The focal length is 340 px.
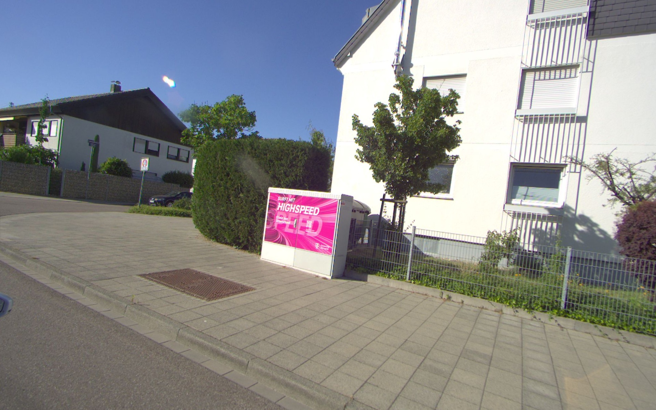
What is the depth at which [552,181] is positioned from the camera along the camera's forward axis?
13754 millimetres

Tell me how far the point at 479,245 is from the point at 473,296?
527 centimetres

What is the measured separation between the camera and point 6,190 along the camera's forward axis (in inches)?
829

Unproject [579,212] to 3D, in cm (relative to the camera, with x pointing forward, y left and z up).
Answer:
(950, -705, 6)

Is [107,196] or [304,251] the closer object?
[304,251]

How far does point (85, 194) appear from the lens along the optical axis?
23.1 m

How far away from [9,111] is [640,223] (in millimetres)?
41115

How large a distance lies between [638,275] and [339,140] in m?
10.00

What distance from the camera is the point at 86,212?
15845mm

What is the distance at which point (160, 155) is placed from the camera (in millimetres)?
32391

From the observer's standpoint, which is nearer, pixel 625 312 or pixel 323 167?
pixel 625 312

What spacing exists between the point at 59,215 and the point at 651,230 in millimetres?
17117

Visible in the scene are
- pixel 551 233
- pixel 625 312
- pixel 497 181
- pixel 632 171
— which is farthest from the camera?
pixel 497 181

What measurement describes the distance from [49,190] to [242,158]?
20811mm

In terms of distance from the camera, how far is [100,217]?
1359 centimetres

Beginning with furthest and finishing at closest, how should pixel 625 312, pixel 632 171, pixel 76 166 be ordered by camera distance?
1. pixel 76 166
2. pixel 632 171
3. pixel 625 312

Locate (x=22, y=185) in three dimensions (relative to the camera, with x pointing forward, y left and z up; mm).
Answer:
(21197, 19296, 1752)

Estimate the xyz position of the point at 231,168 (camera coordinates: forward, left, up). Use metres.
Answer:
(8.60, 2.49, 1.12)

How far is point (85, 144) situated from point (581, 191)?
105 feet

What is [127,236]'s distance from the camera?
9163 mm

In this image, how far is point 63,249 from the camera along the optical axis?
6724 millimetres

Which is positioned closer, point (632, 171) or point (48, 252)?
point (48, 252)

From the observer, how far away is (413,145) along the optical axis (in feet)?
24.8
